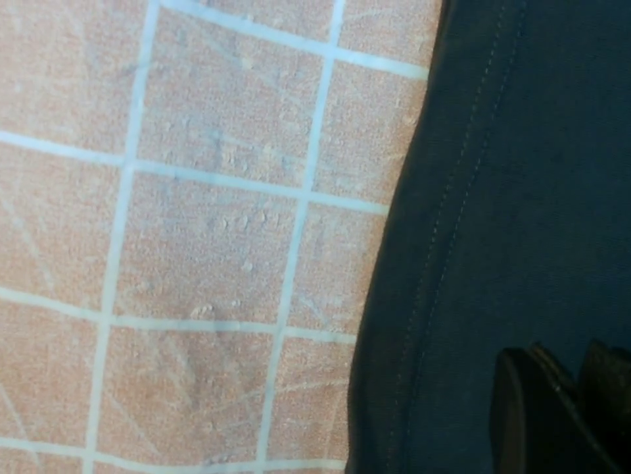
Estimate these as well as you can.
Guess how far point (25,22) is from the lens. Answer in meters.
0.148 meters

What's the 3D distance point (357,350) to point (603,293)? Answer in meters.
0.074 meters

Say how far point (315,411) is from point (518,442). Answer in meters.
0.095 meters

Camera distance of point (350,176)? Answer in meters.
0.173 meters

What depth does the camera see point (315,411) at? Answer in meters.
0.181 meters

